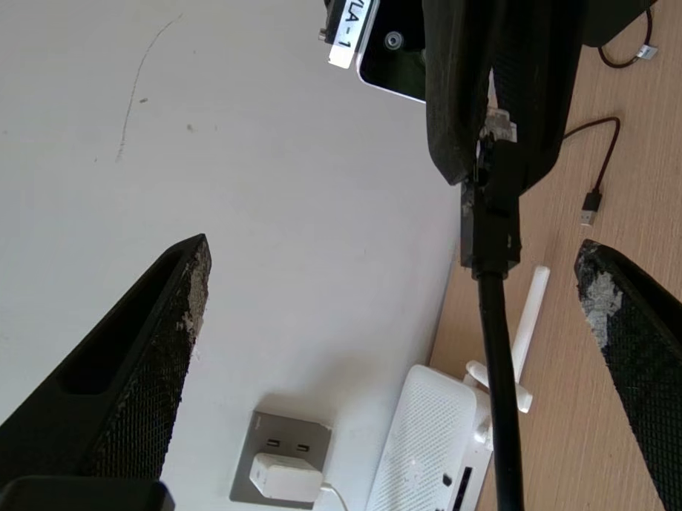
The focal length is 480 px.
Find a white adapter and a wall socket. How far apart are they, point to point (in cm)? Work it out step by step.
White adapter: pixel (284, 477), depth ≈ 45.7 cm
Wall socket: pixel (284, 436), depth ≈ 49.5 cm
Gap across the image ≈ 2.7 cm
Depth gap = 49.5 - 45.7 = 3.8 cm
Distance = sqrt(gap across the image^2 + depth gap^2) = sqrt(2.7^2 + 3.8^2) = 4.7 cm
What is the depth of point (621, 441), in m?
0.351
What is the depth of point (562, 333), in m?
0.425
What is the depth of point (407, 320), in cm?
57.6
